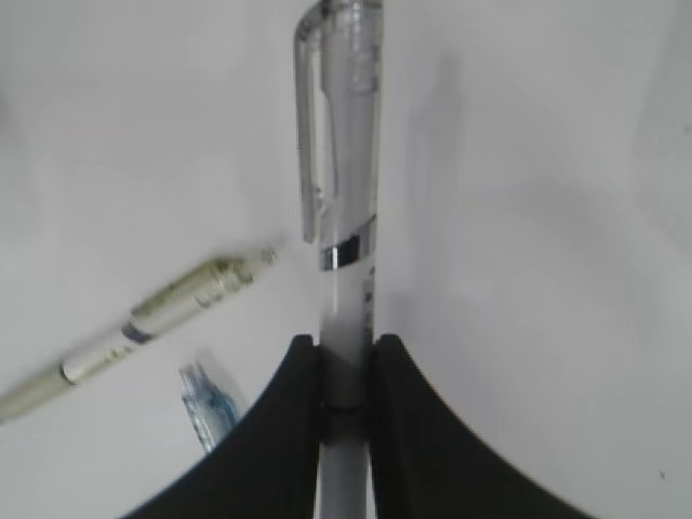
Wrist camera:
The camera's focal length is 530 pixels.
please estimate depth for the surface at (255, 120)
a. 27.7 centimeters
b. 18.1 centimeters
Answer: b
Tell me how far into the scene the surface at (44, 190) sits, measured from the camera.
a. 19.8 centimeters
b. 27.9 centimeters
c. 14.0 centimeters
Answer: a
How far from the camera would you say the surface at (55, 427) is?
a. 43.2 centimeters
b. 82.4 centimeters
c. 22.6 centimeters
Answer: c
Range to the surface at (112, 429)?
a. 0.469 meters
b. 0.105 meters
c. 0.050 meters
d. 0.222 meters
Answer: d
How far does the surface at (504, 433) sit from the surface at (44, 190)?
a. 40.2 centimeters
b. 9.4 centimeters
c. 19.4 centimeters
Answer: c
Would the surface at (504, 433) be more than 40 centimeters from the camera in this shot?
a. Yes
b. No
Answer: b
